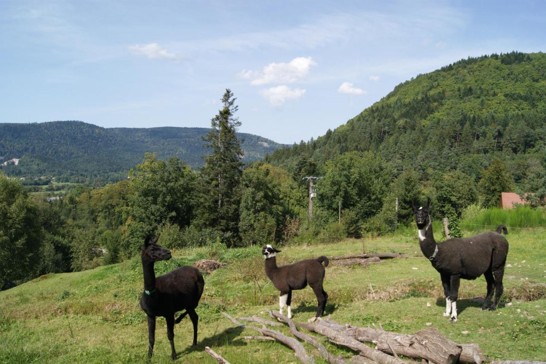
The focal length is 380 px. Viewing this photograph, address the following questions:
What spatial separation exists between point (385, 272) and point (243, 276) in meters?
6.18

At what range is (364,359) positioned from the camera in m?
6.21

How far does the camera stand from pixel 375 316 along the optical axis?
902 cm

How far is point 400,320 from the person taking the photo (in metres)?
8.62

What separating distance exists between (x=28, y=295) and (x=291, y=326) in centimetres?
1572

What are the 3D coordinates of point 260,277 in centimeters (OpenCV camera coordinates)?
(-52, 404, 1609)

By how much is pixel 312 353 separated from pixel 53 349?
5.82m

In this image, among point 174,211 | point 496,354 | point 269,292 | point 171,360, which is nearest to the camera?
point 496,354

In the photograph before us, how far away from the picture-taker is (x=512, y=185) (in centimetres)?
7419

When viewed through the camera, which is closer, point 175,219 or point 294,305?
point 294,305

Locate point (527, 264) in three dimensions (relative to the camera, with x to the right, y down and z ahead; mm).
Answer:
(10466, 3372, 15539)

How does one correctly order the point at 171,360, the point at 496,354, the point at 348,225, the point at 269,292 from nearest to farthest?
1. the point at 496,354
2. the point at 171,360
3. the point at 269,292
4. the point at 348,225

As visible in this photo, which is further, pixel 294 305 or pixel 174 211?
pixel 174 211

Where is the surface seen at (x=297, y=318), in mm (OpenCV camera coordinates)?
(626, 3542, 9836)

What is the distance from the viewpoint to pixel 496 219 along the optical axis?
89.4 ft

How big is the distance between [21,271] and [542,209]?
48.8 metres

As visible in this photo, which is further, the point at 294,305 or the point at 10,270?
the point at 10,270

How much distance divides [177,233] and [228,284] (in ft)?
57.2

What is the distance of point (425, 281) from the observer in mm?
13055

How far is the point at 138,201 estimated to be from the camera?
43781 mm

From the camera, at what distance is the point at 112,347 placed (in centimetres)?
848

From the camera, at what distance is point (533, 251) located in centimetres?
1814

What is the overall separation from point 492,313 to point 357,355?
3.86 meters
